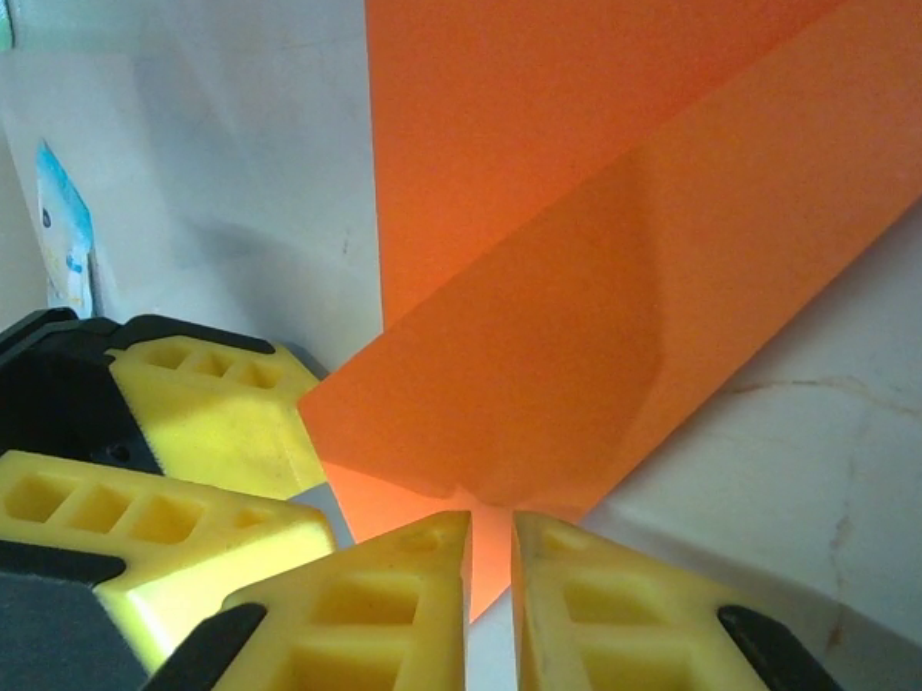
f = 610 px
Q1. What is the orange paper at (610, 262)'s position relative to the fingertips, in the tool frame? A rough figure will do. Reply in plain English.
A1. The end effector reaches the orange paper at (610, 262) with its fingertips after moving 2 cm to the right, 4 cm up and 1 cm forward.

